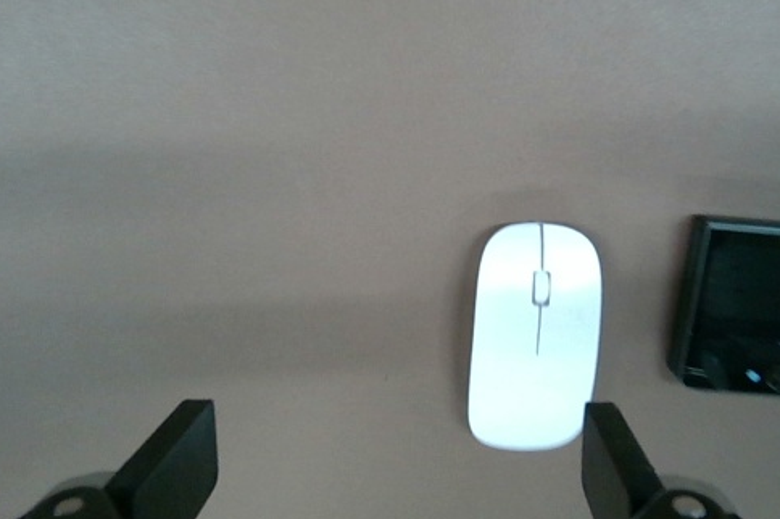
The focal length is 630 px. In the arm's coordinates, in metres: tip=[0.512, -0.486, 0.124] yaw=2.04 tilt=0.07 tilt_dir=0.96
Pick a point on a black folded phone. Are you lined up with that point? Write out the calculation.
Black folded phone: at (759, 308)
Spot straight below the gripper: (407, 290)
Error right in the picture: about 0.164 m
Error up in the picture: about -0.010 m
Picture right, in the arm's axes = (cos(yaw), sin(yaw)) = (cos(2.04), sin(2.04)) = (-0.452, 0.892)
Picture up, in the arm's axes = (-sin(yaw), cos(yaw)) = (-0.892, -0.452)
Move = error right * picture right + error up * picture up = 0.164 * (-0.452, 0.892) + (-0.010) * (-0.892, -0.452) = (-0.065, 0.151) m
New position = tip + move = (0.512, -0.486) + (-0.065, 0.151) = (0.447, -0.335) m
Distance to move = sqrt((-0.065)^2 + 0.151^2) = 0.164 m
Lined up (within 0.02 m)? 0.164 >= 0.02, so no
